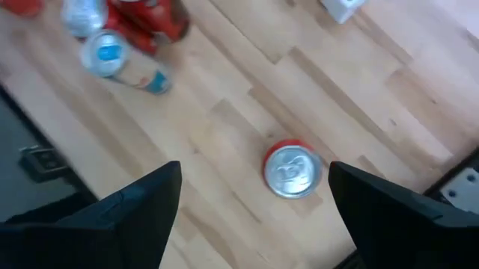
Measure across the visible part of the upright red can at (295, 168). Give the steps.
Physical size ≈ 6.0 cm
Edges: (261, 168), (321, 168)
Size in the image = 321 - 261 = 60 px
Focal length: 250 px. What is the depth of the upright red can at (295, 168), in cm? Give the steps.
Depth = focal length * physical size / size in the image = 250 * 6.0 / 60 = 25.0 cm
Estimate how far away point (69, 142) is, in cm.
41.6
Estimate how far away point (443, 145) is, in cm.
33.6
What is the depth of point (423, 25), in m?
0.339
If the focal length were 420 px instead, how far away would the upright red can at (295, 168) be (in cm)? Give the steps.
Depth = focal length * physical size / size in the image = 420 * 6.0 / 60 = 42.0 cm
